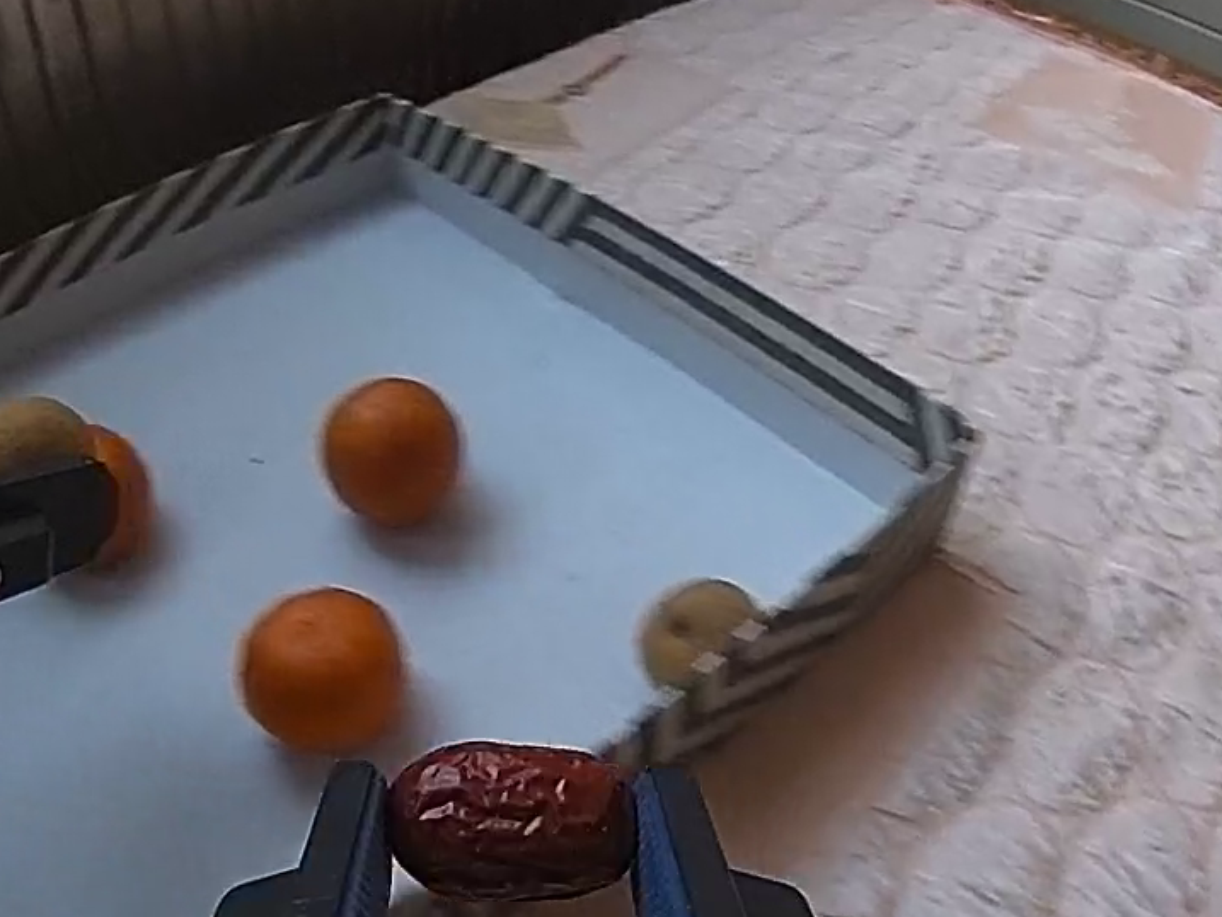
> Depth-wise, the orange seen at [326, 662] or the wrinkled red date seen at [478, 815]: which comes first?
wrinkled red date
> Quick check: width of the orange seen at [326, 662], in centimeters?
3.1
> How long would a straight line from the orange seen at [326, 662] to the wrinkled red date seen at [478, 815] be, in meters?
0.078
